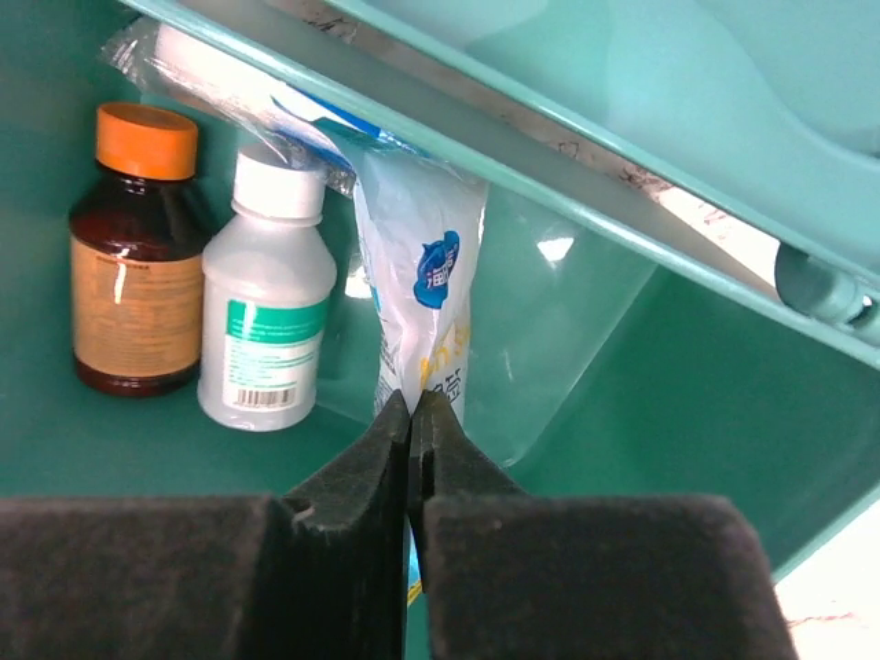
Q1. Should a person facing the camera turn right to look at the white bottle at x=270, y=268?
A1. yes

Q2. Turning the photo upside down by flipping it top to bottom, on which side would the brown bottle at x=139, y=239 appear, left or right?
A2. left

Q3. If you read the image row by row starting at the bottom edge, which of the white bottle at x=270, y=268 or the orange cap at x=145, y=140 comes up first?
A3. the white bottle

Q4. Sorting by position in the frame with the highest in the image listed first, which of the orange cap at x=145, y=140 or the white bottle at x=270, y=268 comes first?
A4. the orange cap

